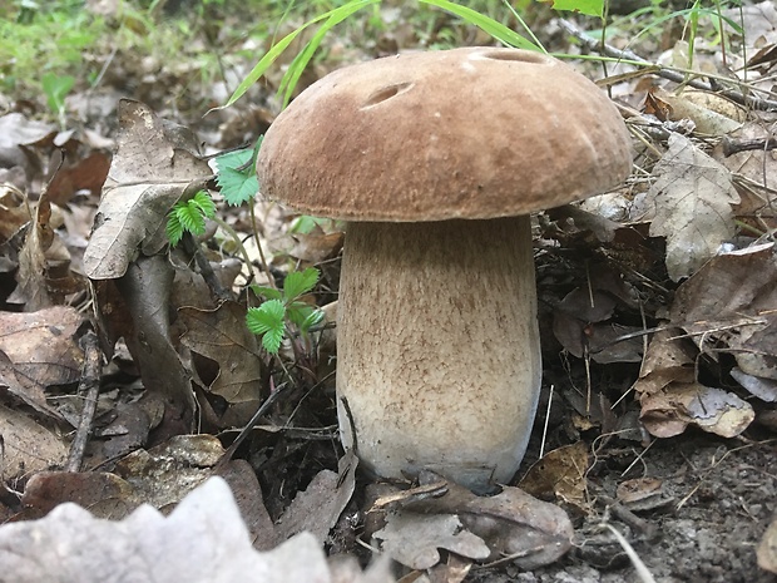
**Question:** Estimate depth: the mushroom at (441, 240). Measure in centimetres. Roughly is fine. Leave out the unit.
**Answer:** 31

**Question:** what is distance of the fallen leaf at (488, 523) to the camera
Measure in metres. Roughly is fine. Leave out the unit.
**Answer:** 0.30

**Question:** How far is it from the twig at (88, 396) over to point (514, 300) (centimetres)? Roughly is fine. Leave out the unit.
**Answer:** 16

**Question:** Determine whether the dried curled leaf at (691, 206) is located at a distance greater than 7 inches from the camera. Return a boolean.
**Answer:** True

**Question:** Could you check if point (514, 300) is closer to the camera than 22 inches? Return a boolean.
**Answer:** True

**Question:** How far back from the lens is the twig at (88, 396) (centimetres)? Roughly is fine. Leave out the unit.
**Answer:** 35

